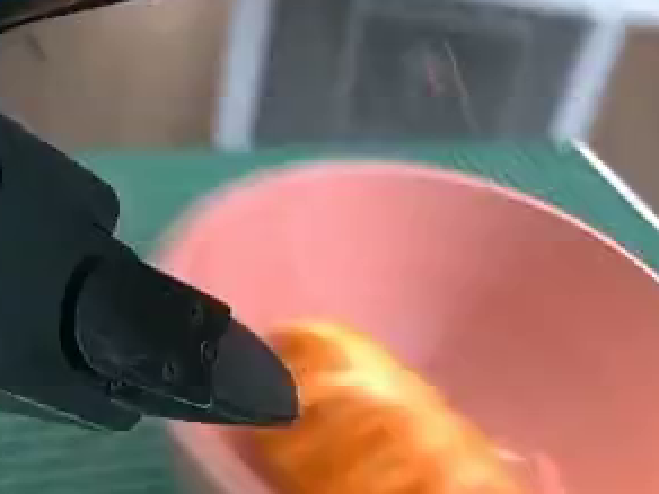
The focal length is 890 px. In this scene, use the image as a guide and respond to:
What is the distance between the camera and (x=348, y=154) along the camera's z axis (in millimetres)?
571

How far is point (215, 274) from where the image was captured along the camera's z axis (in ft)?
1.06

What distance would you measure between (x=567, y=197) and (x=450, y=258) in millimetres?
222

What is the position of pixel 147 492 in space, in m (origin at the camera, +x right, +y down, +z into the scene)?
(-0.068, 0.092, 0.339)

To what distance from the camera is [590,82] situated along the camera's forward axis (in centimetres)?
150.9

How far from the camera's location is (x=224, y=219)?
12.89 inches

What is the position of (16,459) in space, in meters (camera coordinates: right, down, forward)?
(-0.118, 0.079, 0.339)

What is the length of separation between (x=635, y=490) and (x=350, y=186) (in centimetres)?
15.7

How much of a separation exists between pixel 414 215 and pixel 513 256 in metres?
0.04

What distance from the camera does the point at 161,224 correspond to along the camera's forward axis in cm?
47.6

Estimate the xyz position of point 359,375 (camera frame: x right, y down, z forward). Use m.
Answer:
(0.010, 0.042, 0.300)

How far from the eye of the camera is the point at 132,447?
35.5 cm

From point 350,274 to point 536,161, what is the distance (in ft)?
0.91

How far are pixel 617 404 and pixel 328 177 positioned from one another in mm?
141

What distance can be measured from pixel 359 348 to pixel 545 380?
94 millimetres

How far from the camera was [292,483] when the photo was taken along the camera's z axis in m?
0.29

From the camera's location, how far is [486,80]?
150.0 cm

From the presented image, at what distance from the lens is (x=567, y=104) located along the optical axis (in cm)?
153.9
